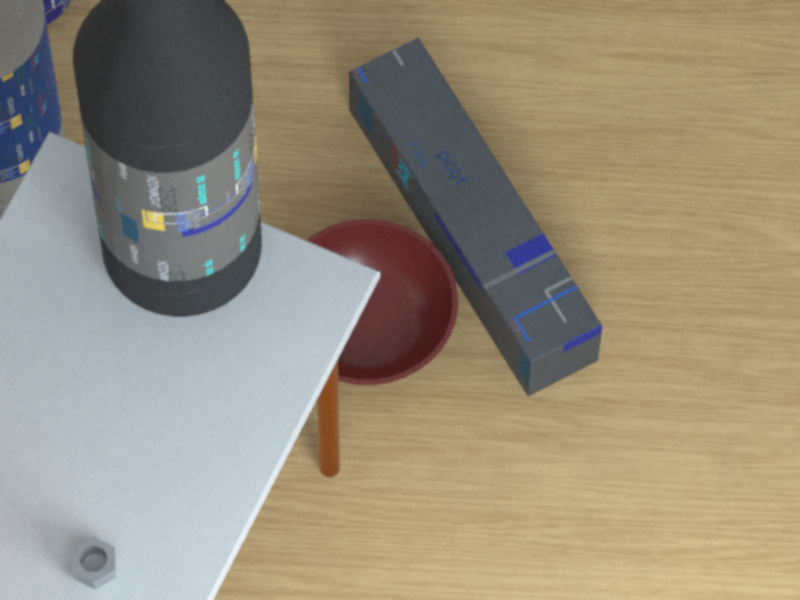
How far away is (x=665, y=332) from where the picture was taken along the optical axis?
6.454 feet

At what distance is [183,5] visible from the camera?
1.526 meters

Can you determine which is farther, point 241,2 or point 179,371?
point 241,2

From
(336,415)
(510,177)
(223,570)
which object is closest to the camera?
(223,570)

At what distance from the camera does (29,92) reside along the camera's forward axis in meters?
1.891

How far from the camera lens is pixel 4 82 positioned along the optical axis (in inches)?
73.39

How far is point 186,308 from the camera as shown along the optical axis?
68.08 inches

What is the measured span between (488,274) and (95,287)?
0.871 feet

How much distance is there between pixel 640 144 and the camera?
2.014 meters

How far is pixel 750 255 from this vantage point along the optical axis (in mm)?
1986

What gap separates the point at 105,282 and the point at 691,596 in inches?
14.44

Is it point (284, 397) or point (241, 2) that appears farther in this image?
point (241, 2)

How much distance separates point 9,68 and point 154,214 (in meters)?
0.246

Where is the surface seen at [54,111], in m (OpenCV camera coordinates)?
(-0.181, -0.099, 1.944)

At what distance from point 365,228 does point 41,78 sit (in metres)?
0.193

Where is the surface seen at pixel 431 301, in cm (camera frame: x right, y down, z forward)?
(1.7, 0.1, 196.1)

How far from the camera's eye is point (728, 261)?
1.985 meters
